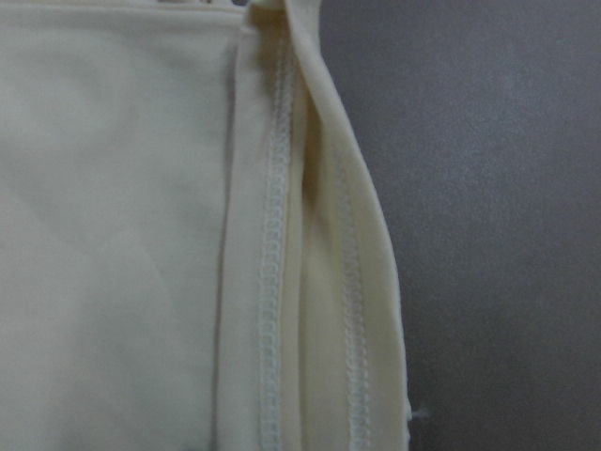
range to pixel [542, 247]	15.9 cm
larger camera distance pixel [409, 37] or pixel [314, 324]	pixel [409, 37]
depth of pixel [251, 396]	13.1 cm
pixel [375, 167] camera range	15.8 cm
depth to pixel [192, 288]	13.7 cm
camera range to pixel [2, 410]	12.4 cm
